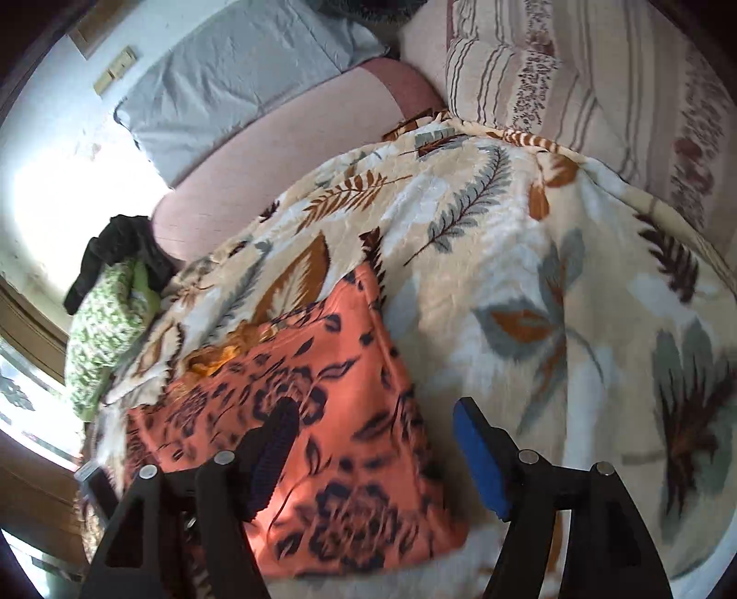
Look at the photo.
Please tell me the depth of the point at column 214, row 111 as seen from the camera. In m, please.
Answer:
Its depth is about 0.445 m.
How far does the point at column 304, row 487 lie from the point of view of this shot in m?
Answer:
About 0.182 m from the camera.
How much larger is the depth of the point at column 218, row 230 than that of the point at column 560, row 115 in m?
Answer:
It's 0.294 m deeper.
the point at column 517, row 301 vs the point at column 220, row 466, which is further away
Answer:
The point at column 517, row 301 is deeper.
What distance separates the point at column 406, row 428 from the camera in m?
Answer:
It's 0.174 m away.
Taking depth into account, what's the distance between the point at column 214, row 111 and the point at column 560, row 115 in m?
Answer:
roughly 0.696 m
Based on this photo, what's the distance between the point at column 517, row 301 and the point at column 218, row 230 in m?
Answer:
That's roughly 0.588 m.
